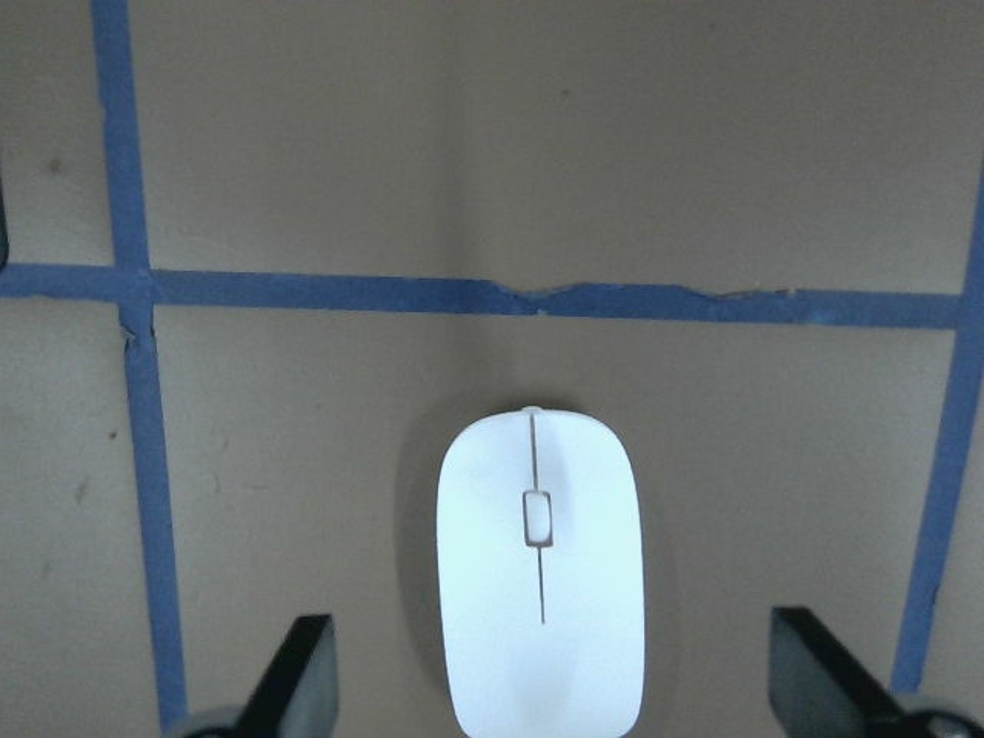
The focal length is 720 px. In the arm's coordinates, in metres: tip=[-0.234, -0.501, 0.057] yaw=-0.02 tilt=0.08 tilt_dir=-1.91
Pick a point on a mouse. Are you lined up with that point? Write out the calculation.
Mouse: at (538, 569)
Where the gripper would land: (541, 553)
Error right in the picture ~ -0.001 m
Error up in the picture ~ -0.004 m
Picture right, in the arm's axes = (cos(yaw), sin(yaw)) = (cos(-0.02), sin(-0.02)) = (1.000, -0.020)
Picture up, in the arm's axes = (-sin(yaw), cos(yaw)) = (0.020, 1.000)
Move = error right * picture right + error up * picture up = -0.001 * (1.000, -0.020) + (-0.004) * (0.020, 1.000) = (-0.001, -0.004) m
Goal = tip + move = (-0.234, -0.501) + (-0.001, -0.004) = (-0.235, -0.505) m
Distance to move = sqrt((-0.001)**2 + (-0.004)**2) = 0.004 m
Lined up (within 0.02 m)? 0.004 < 0.02, so yes
